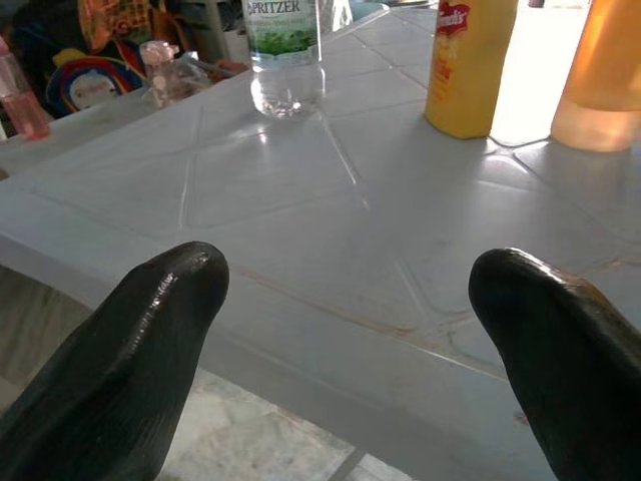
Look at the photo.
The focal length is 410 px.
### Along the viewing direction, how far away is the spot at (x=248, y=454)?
Close to 0.854 metres.

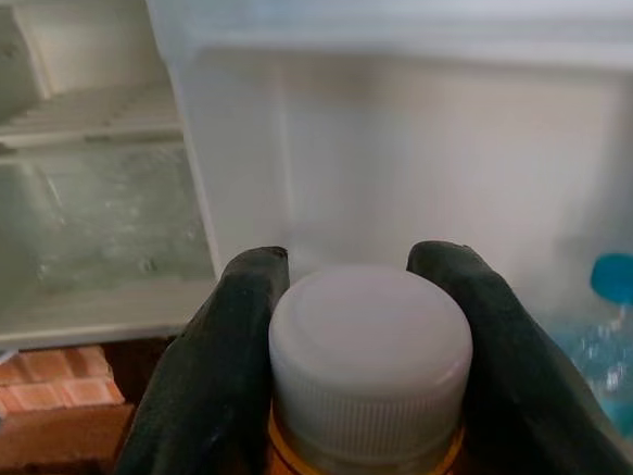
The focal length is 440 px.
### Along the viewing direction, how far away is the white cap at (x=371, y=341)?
Close to 0.061 metres.

